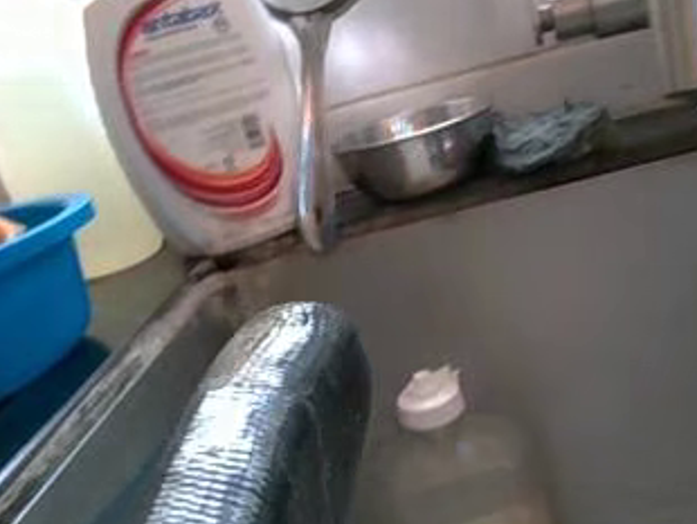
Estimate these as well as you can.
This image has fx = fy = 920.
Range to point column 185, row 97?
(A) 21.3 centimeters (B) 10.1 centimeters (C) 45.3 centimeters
C

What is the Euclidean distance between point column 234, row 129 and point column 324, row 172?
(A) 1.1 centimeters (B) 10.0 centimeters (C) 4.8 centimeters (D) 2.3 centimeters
C

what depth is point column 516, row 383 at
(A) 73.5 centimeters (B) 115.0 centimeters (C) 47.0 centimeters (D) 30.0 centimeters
C

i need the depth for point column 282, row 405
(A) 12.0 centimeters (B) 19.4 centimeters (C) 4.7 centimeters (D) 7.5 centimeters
D

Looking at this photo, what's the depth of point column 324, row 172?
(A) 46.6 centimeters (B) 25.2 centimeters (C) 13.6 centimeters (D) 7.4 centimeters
A

